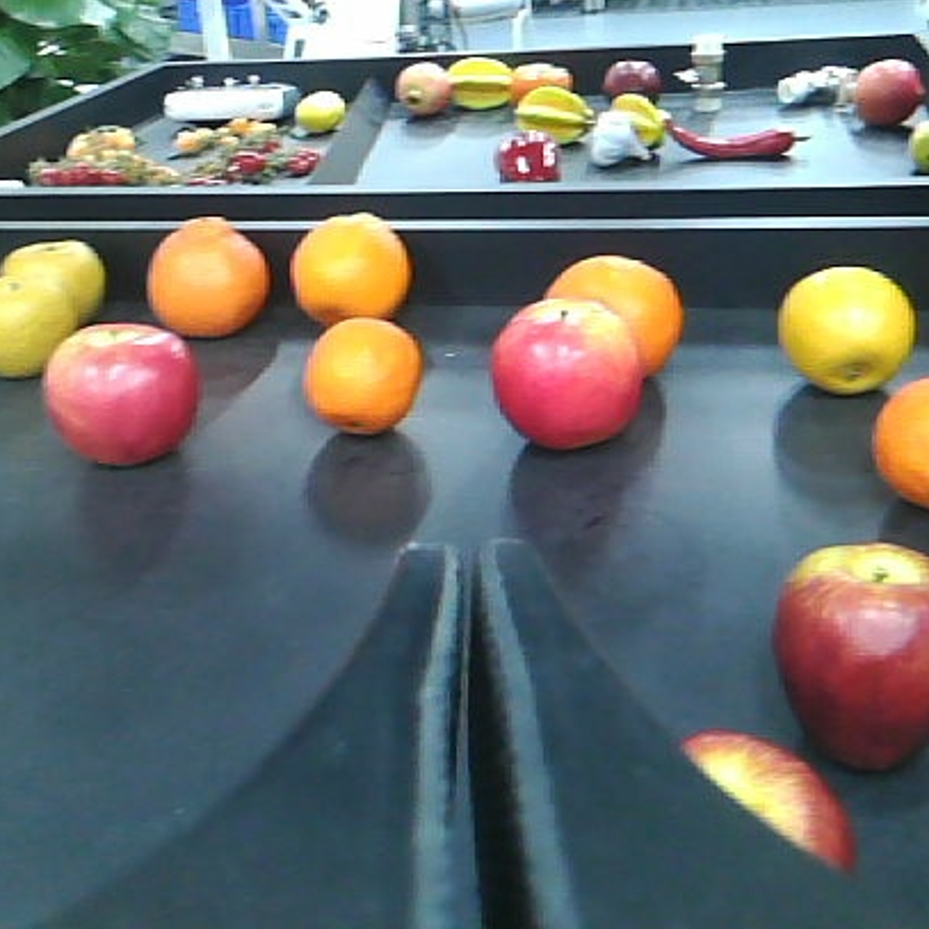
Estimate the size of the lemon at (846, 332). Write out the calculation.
True span ≈ 8.2 cm
Opposite edges: (846, 268), (846, 393)
Apparent span = 393 - 268 = 125 px
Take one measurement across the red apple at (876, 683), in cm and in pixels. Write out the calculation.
True span ≈ 8.5 cm
Opposite edges: (876, 544), (876, 768)
Apparent span = 768 - 544 = 224 px
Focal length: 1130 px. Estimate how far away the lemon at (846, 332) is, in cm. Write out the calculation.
Depth = focal length * true span / apparent span = 1130 * 8.2 / 125 = 74.1 cm
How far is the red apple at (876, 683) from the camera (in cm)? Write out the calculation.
Depth = focal length * true span / apparent span = 1130 * 8.5 / 224 = 42.9 cm
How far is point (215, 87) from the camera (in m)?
1.652
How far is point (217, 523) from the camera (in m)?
0.664
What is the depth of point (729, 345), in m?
0.850
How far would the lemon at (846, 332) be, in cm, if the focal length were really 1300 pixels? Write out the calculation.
Depth = focal length * true span / apparent span = 1300 * 8.2 / 125 = 85.3 cm
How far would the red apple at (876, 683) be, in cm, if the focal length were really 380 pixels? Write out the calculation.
Depth = focal length * true span / apparent span = 380 * 8.5 / 224 = 14.4 cm
